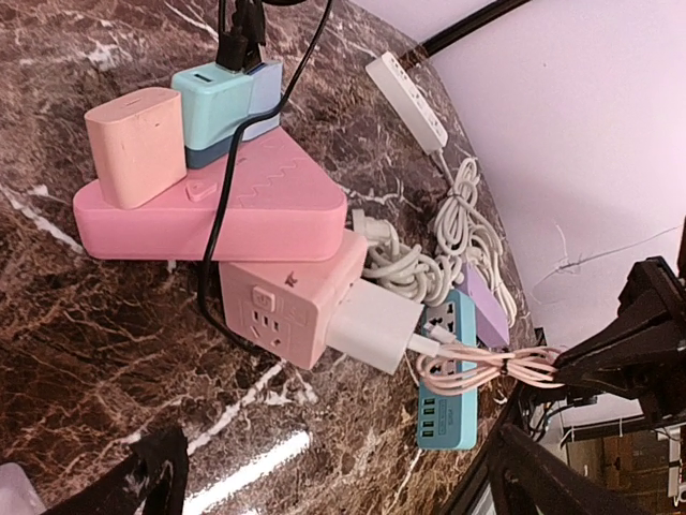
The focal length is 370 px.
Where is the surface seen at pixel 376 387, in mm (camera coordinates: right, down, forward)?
(36, 108, 295)

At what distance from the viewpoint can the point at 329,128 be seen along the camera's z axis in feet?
1.165

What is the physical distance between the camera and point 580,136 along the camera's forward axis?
625 mm

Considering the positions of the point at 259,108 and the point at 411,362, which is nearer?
the point at 259,108

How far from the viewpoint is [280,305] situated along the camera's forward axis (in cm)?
17.0

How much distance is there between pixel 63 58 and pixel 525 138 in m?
0.813

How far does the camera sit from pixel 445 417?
302mm

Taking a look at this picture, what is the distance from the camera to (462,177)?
460mm

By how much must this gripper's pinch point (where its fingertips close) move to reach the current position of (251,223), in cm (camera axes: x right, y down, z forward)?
(-3.8, -6.9, 6.4)

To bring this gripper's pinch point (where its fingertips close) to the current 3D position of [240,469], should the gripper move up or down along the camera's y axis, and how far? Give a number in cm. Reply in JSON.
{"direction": "down", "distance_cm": 7.1}

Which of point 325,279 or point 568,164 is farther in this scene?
point 568,164

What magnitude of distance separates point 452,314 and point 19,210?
0.354 metres

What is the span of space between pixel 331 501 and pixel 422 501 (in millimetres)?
125

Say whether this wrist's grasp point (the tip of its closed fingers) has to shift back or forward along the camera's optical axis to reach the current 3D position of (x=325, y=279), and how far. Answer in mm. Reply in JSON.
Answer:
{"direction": "forward", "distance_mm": 78}

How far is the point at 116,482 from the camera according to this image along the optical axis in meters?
0.061

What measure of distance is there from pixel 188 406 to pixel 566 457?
3.119ft

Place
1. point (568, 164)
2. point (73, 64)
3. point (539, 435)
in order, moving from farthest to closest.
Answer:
point (568, 164) → point (539, 435) → point (73, 64)

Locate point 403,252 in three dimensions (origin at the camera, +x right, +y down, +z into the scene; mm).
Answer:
(59, -5, 306)

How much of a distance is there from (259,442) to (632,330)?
234 millimetres

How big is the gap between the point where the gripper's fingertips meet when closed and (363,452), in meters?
0.198

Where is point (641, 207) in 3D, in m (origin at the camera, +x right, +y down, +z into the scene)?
(0.630, -0.105, 0.565)

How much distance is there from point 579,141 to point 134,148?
2.641 ft

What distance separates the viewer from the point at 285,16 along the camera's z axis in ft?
1.191

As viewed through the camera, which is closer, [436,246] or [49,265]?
[49,265]

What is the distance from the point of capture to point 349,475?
246 millimetres

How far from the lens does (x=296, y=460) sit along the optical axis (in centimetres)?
21.9

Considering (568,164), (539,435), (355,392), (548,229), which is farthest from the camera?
(548,229)
